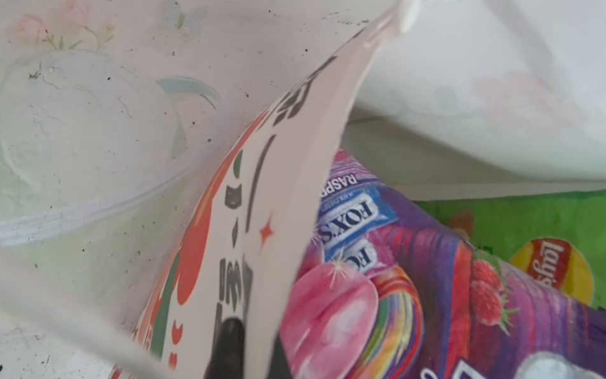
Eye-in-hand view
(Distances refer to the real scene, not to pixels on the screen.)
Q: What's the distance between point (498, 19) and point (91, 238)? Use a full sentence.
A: A straight line from point (498, 19) to point (91, 238) would be 30.5 centimetres long.
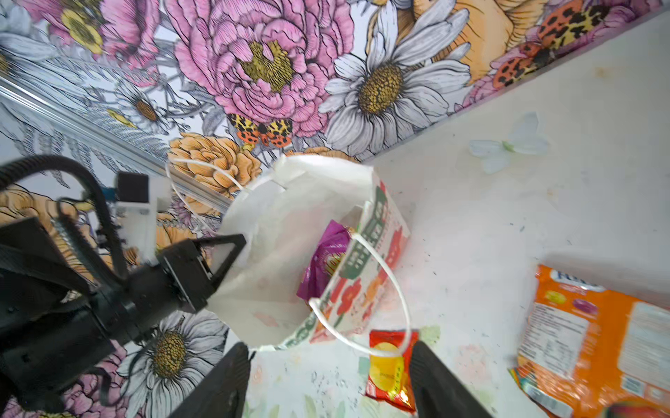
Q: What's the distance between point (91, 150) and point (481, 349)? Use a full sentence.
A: A straight line from point (91, 150) to point (481, 349) would be 93.7 centimetres long.
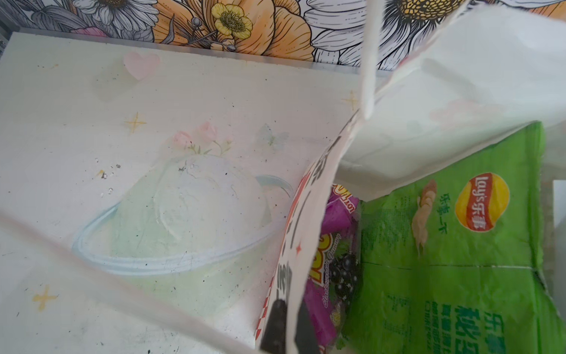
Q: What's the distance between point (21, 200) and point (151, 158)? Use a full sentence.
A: A straight line from point (21, 200) to point (151, 158) would be 15.3 centimetres long.
